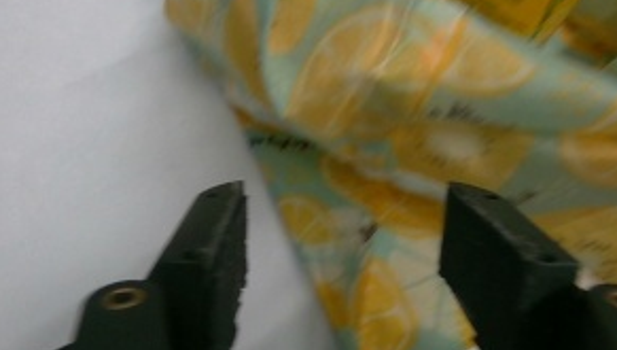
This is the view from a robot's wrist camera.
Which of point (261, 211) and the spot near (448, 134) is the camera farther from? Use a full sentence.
Between point (261, 211) and the spot near (448, 134), the one lying at greater depth is point (261, 211).
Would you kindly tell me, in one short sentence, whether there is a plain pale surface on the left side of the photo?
Yes, a plain pale surface fills much of the left side.
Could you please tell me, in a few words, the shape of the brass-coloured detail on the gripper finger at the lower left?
A small round ring
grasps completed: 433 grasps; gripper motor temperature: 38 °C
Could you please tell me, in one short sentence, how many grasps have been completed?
So far, 433 grasps have been completed.
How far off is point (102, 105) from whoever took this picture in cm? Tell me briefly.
Looking through the camera, point (102, 105) is about 20.1cm away.
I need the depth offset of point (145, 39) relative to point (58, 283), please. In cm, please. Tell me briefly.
The depth offset of point (145, 39) relative to point (58, 283) is 6.6cm.
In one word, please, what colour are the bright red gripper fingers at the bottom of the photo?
Black
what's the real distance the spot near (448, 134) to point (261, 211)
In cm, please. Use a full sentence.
The spot near (448, 134) and point (261, 211) sit about 7.9cm from each other.
